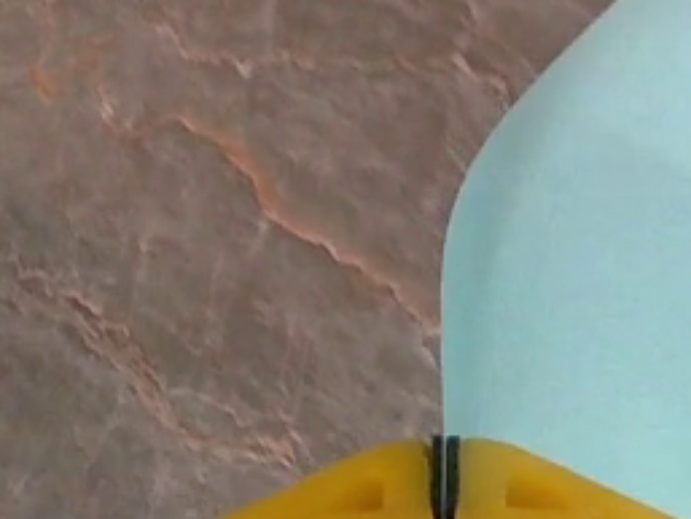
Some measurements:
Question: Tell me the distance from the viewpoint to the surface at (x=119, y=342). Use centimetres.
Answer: 20.8 cm

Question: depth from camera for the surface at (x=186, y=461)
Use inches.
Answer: 7.5 in

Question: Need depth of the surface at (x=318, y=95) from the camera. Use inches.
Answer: 7.3 in

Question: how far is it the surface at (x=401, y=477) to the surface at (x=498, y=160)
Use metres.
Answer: 0.081 m

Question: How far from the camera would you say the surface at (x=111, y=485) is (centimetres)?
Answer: 20.2 cm

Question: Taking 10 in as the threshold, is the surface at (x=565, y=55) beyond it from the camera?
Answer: no

